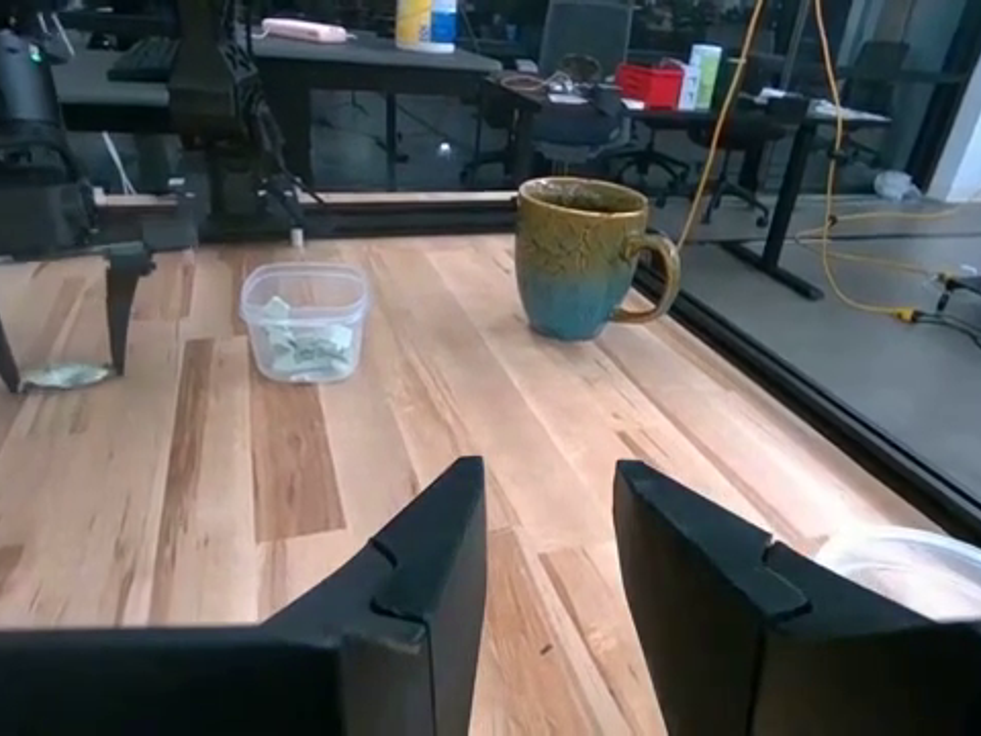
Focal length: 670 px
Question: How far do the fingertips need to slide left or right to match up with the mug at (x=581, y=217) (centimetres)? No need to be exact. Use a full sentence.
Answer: The left-right offset of the mug at (x=581, y=217) with respect to the end effector is 5 cm to the right.

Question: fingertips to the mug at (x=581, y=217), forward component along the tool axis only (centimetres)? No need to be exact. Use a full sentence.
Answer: Along where the gripper points, the separation between its tips and the mug at (x=581, y=217) is 39 cm.

